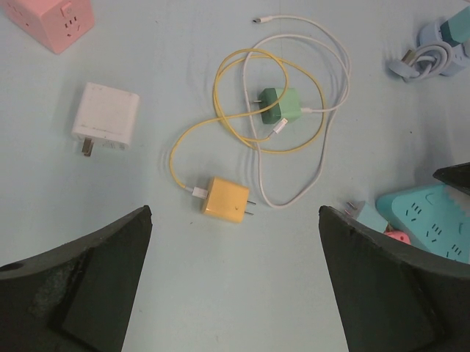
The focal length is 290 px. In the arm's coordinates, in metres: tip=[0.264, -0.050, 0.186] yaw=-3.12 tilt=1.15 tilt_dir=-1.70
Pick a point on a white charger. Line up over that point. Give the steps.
White charger: pixel (106, 115)
Spot straight below the gripper: (187, 232)
Gap right in the image: about -0.087 m
Gap up in the image: about 0.110 m
Image right, in the arm's axes = (cos(yaw), sin(yaw)) = (cos(-3.12), sin(-3.12)) = (-1.000, -0.022)
Image up, in the arm's axes = (-sin(yaw), cos(yaw)) = (0.022, -1.000)
Move = gap right * image right + gap up * image up = -0.087 * (-1.000, -0.022) + 0.110 * (0.022, -1.000) = (0.089, -0.108) m
Goal = tip + move = (0.264, -0.050) + (0.089, -0.108) = (0.353, -0.158) m
Length of the move = sqrt(0.089^2 + (-0.108)^2) = 0.140 m
Lined up to begin with (within 0.02 m)? 0.140 >= 0.02, so no
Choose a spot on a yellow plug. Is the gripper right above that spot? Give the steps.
Yellow plug: pixel (225, 202)
Spot straight below the gripper: (187, 232)
Gap right in the image: about 0.037 m
Gap up in the image: about 0.030 m
Image right, in the arm's axes = (cos(yaw), sin(yaw)) = (cos(-3.12), sin(-3.12)) = (-1.000, -0.022)
Image up, in the arm's axes = (-sin(yaw), cos(yaw)) = (0.022, -1.000)
Move = gap right * image right + gap up * image up = 0.037 * (-1.000, -0.022) + 0.030 * (0.022, -1.000) = (-0.036, -0.031) m
Goal = tip + move = (0.264, -0.050) + (-0.036, -0.031) = (0.228, -0.081) m
Length of the move = sqrt((-0.036)^2 + (-0.031)^2) = 0.048 m
Lined up (within 0.02 m)? 0.048 >= 0.02, so no
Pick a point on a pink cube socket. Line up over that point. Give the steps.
Pink cube socket: pixel (56, 22)
Spot straight below the gripper: (187, 232)
Gap right in the image: about -0.139 m
Gap up in the image: about 0.195 m
Image right, in the arm's axes = (cos(yaw), sin(yaw)) = (cos(-3.12), sin(-3.12)) = (-1.000, -0.022)
Image up, in the arm's axes = (-sin(yaw), cos(yaw)) = (0.022, -1.000)
Move = gap right * image right + gap up * image up = -0.139 * (-1.000, -0.022) + 0.195 * (0.022, -1.000) = (0.143, -0.192) m
Goal = tip + move = (0.264, -0.050) + (0.143, -0.192) = (0.407, -0.242) m
Length of the move = sqrt(0.143^2 + (-0.192)^2) = 0.239 m
Lined up to begin with (within 0.02 m)? 0.239 >= 0.02, so no
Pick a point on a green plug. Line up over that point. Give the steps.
Green plug: pixel (288, 108)
Spot straight below the gripper: (187, 232)
Gap right in the image: about 0.116 m
Gap up in the image: about 0.151 m
Image right, in the arm's axes = (cos(yaw), sin(yaw)) = (cos(-3.12), sin(-3.12)) = (-1.000, -0.022)
Image up, in the arm's axes = (-sin(yaw), cos(yaw)) = (0.022, -1.000)
Move = gap right * image right + gap up * image up = 0.116 * (-1.000, -0.022) + 0.151 * (0.022, -1.000) = (-0.113, -0.154) m
Goal = tip + move = (0.264, -0.050) + (-0.113, -0.154) = (0.151, -0.204) m
Length of the move = sqrt((-0.113)^2 + (-0.154)^2) = 0.191 m
Lined up to begin with (within 0.02 m)? 0.191 >= 0.02, so no
